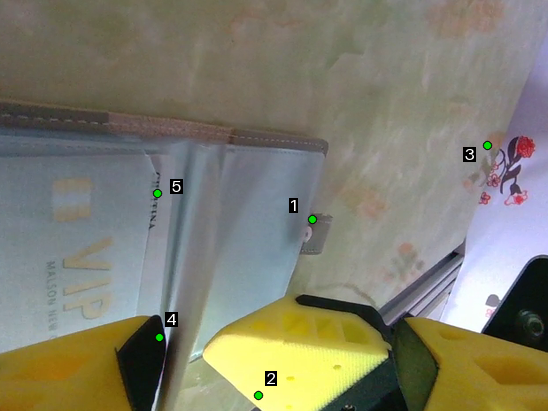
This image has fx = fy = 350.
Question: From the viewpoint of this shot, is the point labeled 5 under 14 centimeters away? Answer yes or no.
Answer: yes

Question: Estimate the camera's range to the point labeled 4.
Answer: 9.2 centimeters

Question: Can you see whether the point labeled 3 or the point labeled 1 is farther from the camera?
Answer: the point labeled 3

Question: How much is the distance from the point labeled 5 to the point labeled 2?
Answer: 8.4 centimeters

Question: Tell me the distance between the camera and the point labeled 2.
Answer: 13.0 centimeters

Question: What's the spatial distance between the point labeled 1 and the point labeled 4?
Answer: 11.1 centimeters

